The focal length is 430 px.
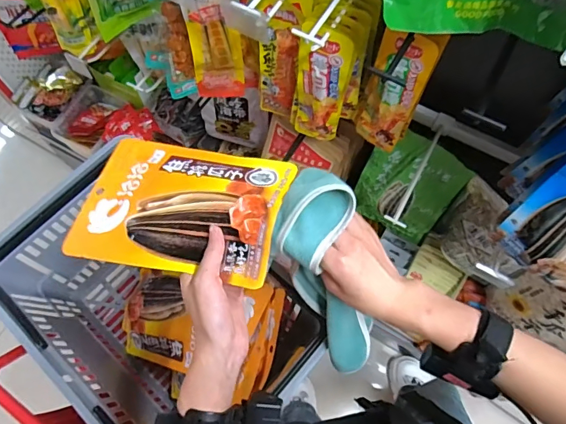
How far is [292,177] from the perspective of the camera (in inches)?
17.36

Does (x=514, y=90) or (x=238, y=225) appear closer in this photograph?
(x=238, y=225)

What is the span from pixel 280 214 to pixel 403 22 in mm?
237

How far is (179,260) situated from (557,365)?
13.02 inches

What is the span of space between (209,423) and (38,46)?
130.3cm

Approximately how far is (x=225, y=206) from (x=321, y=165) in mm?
447

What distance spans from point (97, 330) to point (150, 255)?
1.267ft

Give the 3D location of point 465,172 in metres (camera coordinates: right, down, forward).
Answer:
(0.341, -0.075, 0.812)

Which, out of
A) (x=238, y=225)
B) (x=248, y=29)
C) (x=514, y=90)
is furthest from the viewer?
(x=514, y=90)

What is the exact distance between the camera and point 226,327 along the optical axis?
362 mm

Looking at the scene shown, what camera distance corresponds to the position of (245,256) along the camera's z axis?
392mm

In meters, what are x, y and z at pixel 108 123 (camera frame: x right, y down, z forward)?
(-0.514, -0.262, 1.238)

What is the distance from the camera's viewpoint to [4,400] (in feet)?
1.798

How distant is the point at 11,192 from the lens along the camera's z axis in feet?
6.024

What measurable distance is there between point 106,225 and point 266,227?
16.9cm

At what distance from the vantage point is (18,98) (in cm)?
129.3

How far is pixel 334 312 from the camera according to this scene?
46.3 centimetres

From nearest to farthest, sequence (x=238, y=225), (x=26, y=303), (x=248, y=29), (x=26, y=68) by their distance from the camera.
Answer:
1. (x=238, y=225)
2. (x=248, y=29)
3. (x=26, y=303)
4. (x=26, y=68)

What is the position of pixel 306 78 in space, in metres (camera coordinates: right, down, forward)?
(0.033, -0.187, 0.599)

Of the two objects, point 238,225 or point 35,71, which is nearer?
point 238,225

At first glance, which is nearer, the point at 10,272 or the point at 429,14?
the point at 429,14

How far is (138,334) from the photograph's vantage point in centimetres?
68.2

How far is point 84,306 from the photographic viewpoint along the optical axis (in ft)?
2.412
